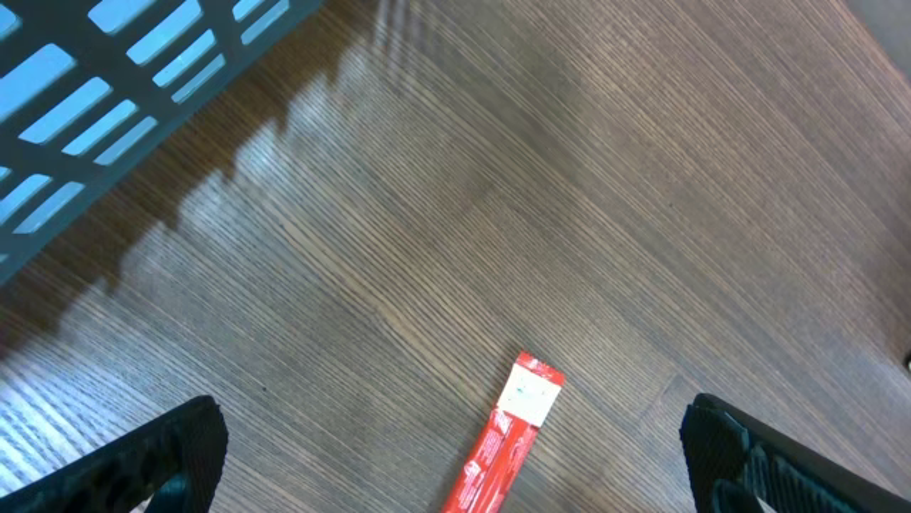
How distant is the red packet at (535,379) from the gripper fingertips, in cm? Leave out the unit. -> 17.4
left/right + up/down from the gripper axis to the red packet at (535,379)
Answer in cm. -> 4.5 to the right, 10.3 down
